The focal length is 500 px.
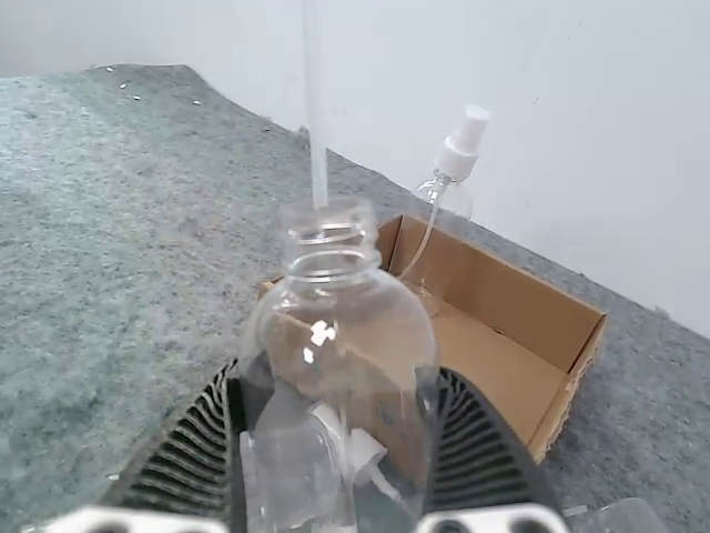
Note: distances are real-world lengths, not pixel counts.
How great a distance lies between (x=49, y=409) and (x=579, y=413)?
0.297 m

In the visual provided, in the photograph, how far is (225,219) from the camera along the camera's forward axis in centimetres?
41.5

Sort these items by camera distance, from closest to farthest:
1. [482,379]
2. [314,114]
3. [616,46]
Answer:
[482,379], [616,46], [314,114]

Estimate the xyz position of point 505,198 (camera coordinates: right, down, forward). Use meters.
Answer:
(0.137, -0.068, 0.490)

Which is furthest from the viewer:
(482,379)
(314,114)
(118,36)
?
(118,36)

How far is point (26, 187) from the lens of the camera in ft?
1.289

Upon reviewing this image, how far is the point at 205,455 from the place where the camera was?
94 mm

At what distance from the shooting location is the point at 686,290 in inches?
16.73

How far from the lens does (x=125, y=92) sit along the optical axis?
0.590 m

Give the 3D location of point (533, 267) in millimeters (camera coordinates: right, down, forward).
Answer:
(157, 0, 469)

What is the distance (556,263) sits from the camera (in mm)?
481

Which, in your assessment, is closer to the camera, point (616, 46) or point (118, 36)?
point (616, 46)

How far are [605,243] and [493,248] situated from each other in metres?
0.097

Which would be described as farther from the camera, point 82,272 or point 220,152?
point 220,152

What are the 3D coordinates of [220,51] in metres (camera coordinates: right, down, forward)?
(-0.184, -0.273, 0.635)

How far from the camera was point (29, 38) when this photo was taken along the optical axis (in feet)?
2.912

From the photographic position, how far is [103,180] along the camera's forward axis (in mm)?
425

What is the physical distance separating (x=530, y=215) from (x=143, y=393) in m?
0.371

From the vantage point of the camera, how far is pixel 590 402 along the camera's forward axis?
1.075 ft

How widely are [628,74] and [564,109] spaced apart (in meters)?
0.054

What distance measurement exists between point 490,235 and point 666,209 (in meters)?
0.153

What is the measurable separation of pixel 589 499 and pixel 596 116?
11.76 inches

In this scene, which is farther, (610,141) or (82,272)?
(610,141)
